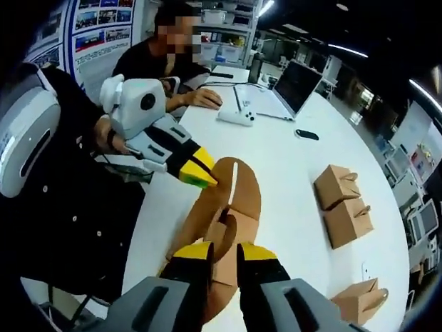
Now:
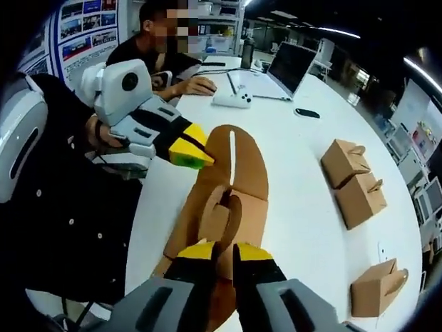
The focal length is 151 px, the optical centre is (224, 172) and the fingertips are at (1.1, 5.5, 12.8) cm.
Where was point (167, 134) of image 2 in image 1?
[178, 155]
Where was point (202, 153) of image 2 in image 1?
[207, 176]
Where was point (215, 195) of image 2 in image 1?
[216, 213]
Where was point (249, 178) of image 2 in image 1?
[245, 199]
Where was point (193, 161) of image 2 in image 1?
[199, 181]
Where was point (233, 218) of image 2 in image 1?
[228, 233]
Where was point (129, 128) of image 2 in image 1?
[143, 144]
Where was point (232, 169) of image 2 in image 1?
[232, 192]
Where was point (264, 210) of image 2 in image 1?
[255, 228]
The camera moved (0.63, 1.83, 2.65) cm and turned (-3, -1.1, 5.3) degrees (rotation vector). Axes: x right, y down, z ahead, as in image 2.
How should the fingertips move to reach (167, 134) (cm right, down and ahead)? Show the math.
Match in image 1: (178, 155)
Lens distortion: too large to triangulate
Depth ~ 15.6 cm
Right of the camera ~ -6.4 cm
Down from the camera ~ -4.2 cm
From the fingertips = (right, down, depth) - fingertips = (-6.4, -4.2, 15.6) - (1.1, 5.5, 12.8) = (-7.5, -9.7, 2.8) cm
Between the fingers? no
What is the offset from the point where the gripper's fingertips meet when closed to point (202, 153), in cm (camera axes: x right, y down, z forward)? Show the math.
Match in image 1: (207, 176)
Lens distortion: small
With the camera's turn undone = (207, 176) rotated by (3, 1.1, -5.3) degrees = (210, 170)
Disparity in y = 170 - 153 = 17 px
Pixels from centre = 170 - 172 = -2 px
Depth = (focal length * move down - pixels from centre * move ahead) / disparity = (151 * 1.83 - (-2) * 2.65) / 17 = (276.33 - (-5.3)) / 17 = 281.63 / 17 = 16.6 cm
Right of the camera = (x - centre x) * depth / focal length = (202 - 224) * 16.6 / 151 = -2.4 cm
Down from the camera = (y - centre y) * depth / focal length = (153 - 172) * 16.6 / 151 = -2.1 cm
From the fingertips = (right, down, depth) - fingertips = (-2.4, -2.1, 16.6) - (1.1, 5.5, 12.8) = (-3.5, -7.6, 3.8) cm
Between the fingers? no
